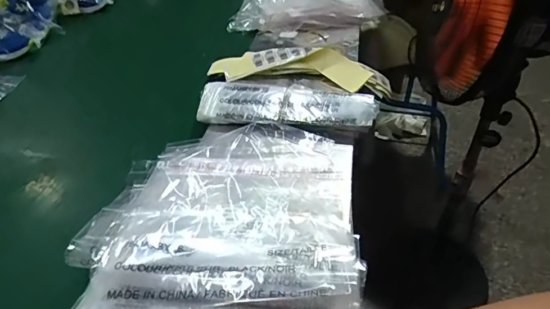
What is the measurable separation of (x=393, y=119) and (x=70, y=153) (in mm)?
1347

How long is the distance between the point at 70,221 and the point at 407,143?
1396mm

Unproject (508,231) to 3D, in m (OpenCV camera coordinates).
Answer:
(0.820, 0.270, 1.433)

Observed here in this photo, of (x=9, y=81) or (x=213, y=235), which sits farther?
(x=9, y=81)

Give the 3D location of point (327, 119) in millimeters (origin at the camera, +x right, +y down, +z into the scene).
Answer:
(82, -55, 641)

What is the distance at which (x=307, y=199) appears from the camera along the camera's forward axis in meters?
0.52

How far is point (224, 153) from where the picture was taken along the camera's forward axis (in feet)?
2.01

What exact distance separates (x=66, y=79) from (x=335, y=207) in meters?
0.89

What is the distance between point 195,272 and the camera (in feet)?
1.34

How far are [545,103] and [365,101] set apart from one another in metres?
2.10

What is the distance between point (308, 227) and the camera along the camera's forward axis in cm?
46.7

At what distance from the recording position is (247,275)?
40.5 cm

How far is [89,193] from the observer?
3.468 ft

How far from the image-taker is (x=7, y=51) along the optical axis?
0.90 meters

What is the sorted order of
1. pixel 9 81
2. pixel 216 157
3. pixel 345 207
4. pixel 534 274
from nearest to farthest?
pixel 345 207 < pixel 216 157 < pixel 9 81 < pixel 534 274

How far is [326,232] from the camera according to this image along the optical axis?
1.515ft

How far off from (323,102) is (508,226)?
3.761 feet

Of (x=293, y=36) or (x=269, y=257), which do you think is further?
(x=293, y=36)

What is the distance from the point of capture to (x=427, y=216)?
144.7 centimetres

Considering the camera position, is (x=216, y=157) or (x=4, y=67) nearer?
(x=216, y=157)

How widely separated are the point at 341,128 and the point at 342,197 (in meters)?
0.15

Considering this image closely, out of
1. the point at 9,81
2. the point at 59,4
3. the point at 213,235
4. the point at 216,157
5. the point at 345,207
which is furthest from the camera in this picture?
the point at 59,4

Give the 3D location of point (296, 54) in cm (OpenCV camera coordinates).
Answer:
(4.1, -19.6, 80.0)
